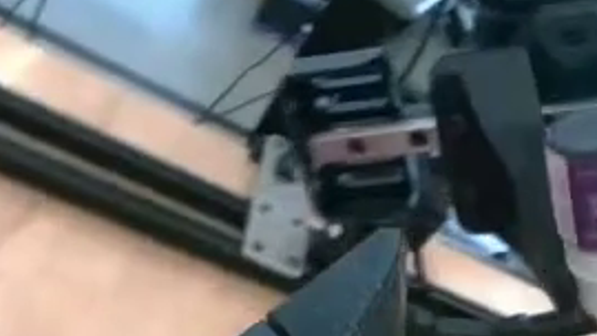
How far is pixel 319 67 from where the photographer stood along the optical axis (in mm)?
227

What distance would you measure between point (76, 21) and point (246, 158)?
1.97 metres

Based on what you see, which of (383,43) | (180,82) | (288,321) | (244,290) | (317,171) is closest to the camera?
(288,321)

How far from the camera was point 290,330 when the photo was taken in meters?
0.07

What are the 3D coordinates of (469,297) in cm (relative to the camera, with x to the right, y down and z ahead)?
(16.7, 12.6, 68.7)

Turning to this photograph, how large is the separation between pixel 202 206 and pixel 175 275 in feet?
0.24

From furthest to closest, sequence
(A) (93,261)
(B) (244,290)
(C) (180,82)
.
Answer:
1. (C) (180,82)
2. (B) (244,290)
3. (A) (93,261)

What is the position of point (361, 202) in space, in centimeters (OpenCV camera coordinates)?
(2.2, 1.2, 24.9)

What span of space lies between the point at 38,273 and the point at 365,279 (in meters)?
0.45

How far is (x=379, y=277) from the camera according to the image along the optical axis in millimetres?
87

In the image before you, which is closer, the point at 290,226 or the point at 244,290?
the point at 244,290

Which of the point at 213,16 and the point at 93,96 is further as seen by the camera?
the point at 213,16

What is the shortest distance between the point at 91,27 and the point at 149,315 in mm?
2157

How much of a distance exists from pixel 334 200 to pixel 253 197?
0.40m

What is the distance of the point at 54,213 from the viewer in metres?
0.54

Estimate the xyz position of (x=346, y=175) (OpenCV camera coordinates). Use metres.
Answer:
(0.017, 0.003, 0.248)

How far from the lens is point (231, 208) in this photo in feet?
2.02

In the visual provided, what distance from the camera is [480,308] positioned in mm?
662

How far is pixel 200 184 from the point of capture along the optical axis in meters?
0.62

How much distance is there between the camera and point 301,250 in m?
0.60

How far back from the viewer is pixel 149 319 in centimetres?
50.5

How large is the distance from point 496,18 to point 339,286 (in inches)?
6.21

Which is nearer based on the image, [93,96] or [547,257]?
[547,257]
